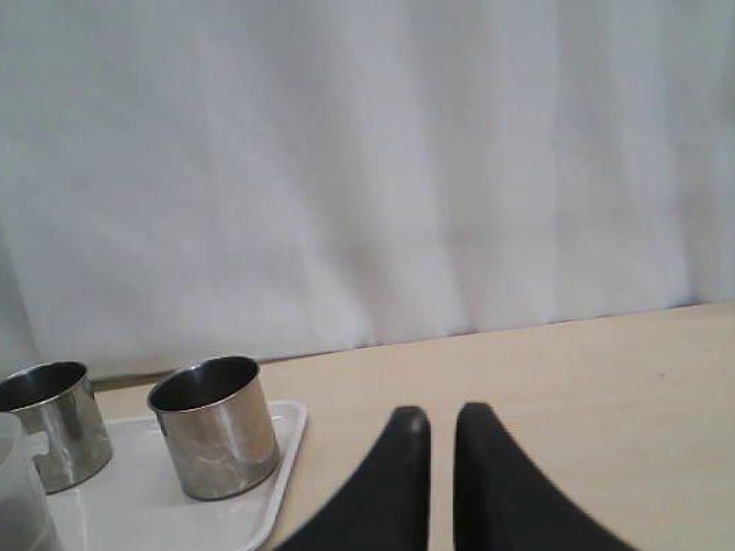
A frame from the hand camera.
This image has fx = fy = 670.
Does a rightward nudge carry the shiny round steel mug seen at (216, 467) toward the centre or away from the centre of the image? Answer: toward the centre
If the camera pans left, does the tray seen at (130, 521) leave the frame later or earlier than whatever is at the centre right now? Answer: later
